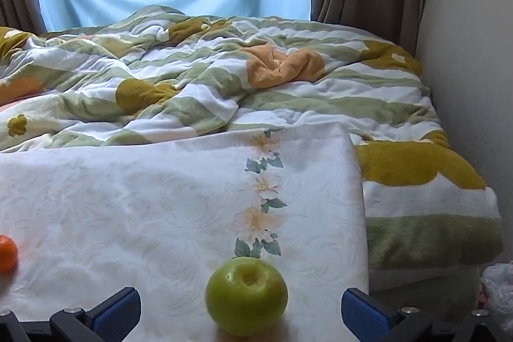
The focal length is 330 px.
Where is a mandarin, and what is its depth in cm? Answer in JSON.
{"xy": [1, 253], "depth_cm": 23.1}
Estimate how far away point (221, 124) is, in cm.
63.3
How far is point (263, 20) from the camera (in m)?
1.002
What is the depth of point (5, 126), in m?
0.661
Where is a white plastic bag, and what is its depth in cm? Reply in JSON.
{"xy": [509, 295], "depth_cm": 44.0}
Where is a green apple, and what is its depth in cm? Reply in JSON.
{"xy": [246, 295], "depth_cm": 18.3}
